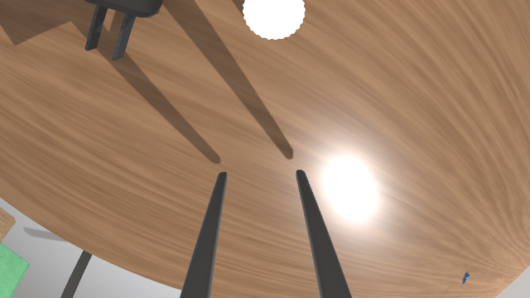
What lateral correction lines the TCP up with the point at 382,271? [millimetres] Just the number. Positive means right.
92

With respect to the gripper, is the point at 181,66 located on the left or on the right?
left

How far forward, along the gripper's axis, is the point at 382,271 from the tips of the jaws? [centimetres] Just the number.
0.7

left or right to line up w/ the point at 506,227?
right

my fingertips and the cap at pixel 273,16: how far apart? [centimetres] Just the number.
6.6

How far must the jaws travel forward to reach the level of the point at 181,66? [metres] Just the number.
0.005

